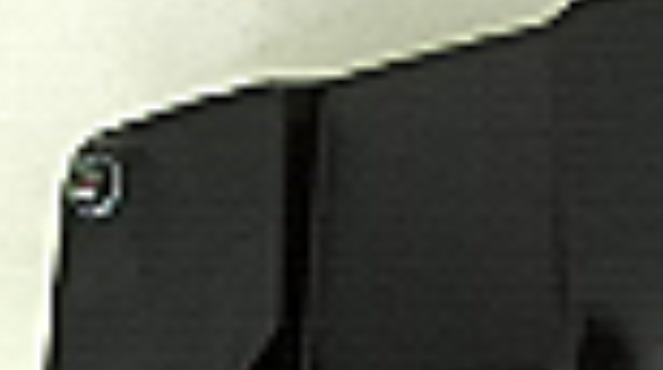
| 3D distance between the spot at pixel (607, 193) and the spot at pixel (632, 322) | 72 mm |
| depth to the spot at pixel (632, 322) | 397 mm |
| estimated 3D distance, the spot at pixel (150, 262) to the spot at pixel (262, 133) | 132 mm |
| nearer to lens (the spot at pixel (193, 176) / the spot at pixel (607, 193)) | The spot at pixel (607, 193) |
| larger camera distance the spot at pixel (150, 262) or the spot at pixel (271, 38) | The spot at pixel (271, 38) |
